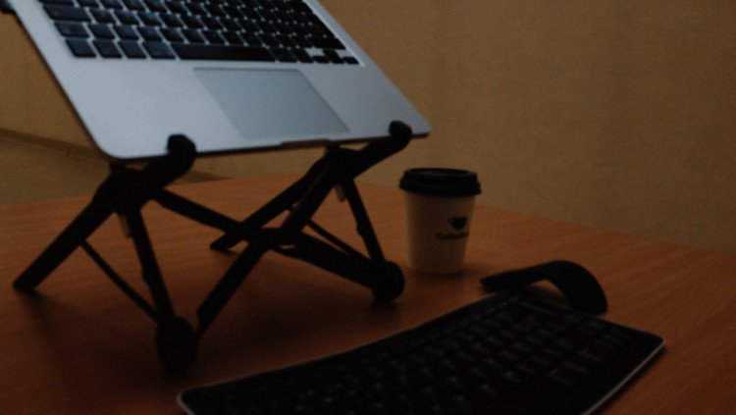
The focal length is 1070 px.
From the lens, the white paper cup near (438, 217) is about 1072 mm away.
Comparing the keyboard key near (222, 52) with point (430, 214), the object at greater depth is point (430, 214).
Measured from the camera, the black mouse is 1002 mm away.
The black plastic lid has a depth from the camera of 1061 mm.
